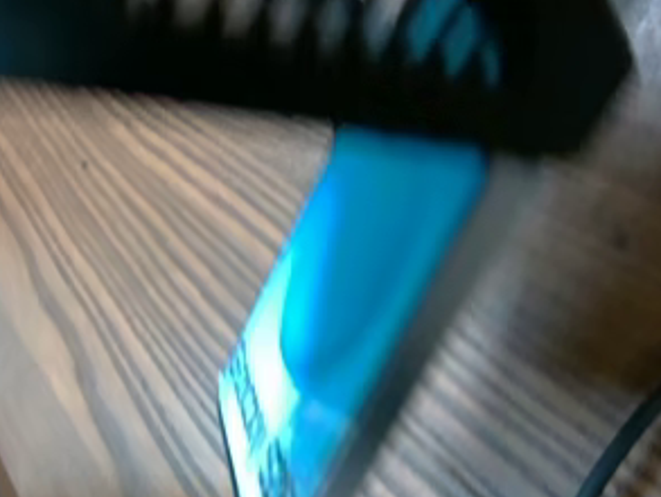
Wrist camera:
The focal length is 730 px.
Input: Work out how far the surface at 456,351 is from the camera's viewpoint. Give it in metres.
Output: About 0.197 metres from the camera.
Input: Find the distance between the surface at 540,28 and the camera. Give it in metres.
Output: Around 0.086 metres.
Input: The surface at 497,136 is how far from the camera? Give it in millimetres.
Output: That's 88 millimetres.
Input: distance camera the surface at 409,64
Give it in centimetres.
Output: The surface at 409,64 sits about 8.3 centimetres away.
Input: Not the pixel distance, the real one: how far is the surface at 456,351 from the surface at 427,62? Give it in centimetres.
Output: Looks like 12.5 centimetres.
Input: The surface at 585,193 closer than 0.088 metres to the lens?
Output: No.
